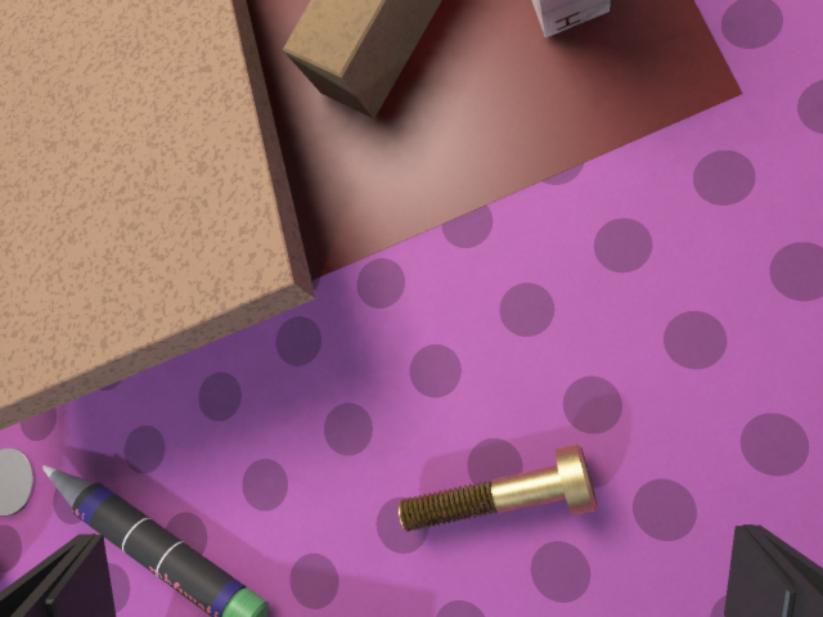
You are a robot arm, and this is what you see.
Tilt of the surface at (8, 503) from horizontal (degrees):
0
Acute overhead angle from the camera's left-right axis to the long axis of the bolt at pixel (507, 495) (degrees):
13
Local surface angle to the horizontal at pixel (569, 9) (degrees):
90
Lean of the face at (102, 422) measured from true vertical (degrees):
90
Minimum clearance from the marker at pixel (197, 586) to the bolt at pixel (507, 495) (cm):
5.4
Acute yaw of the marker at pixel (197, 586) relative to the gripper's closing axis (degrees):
28
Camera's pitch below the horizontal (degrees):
72
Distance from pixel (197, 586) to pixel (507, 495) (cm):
10.5
